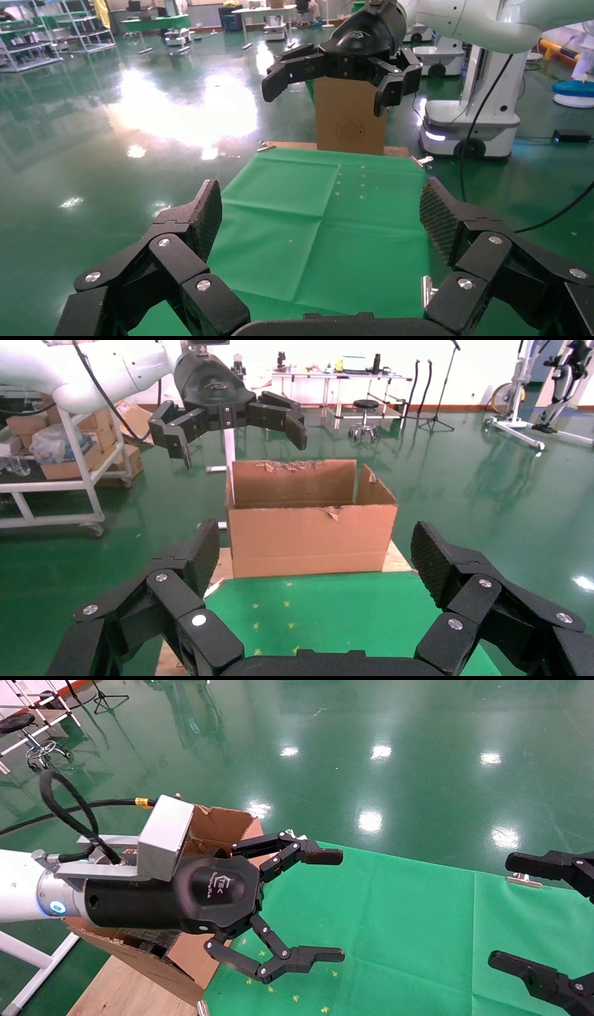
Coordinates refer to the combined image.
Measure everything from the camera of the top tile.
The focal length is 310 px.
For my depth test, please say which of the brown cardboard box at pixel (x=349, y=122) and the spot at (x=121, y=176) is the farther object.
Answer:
spot at (x=121, y=176)
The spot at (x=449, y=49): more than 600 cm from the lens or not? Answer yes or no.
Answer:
No
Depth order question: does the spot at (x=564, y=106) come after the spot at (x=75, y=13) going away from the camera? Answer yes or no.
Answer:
No
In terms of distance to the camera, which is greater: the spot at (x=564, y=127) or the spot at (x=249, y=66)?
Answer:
spot at (x=249, y=66)
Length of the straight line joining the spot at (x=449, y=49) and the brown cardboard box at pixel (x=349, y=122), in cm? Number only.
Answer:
203
